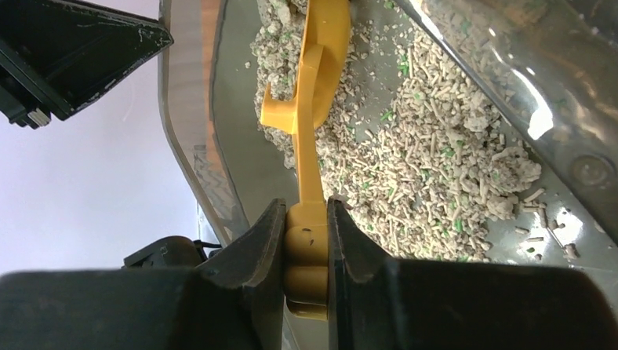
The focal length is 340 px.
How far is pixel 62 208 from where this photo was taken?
1.779 feet

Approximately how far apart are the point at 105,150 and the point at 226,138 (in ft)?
1.112

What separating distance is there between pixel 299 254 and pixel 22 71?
7.34 inches

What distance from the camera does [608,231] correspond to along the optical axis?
68 mm

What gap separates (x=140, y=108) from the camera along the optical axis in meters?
0.553

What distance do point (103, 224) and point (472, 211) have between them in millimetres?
614

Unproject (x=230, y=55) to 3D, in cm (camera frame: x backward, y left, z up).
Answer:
(-29.6, 6.9, 10.6)

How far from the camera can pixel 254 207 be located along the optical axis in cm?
29.5

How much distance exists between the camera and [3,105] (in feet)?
0.597

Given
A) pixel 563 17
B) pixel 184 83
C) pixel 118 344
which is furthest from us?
pixel 184 83

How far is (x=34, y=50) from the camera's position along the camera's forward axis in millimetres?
182

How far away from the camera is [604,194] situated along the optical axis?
6.5 cm

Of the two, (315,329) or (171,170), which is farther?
(171,170)

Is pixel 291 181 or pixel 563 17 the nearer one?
pixel 563 17

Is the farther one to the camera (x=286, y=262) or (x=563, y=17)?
(x=286, y=262)

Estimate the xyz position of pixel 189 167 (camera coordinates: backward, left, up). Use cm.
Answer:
(-27.3, 9.8, 0.6)

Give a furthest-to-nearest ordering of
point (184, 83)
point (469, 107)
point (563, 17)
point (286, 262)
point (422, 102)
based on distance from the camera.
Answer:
1. point (184, 83)
2. point (422, 102)
3. point (469, 107)
4. point (286, 262)
5. point (563, 17)

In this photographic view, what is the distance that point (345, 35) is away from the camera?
0.650 ft

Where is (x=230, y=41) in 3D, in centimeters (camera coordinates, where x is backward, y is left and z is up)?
(-28.6, 6.7, 11.4)

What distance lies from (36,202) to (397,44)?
0.590m

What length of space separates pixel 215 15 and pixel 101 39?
9.0cm

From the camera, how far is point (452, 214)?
18.1cm

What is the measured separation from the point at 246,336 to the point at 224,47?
0.883 ft
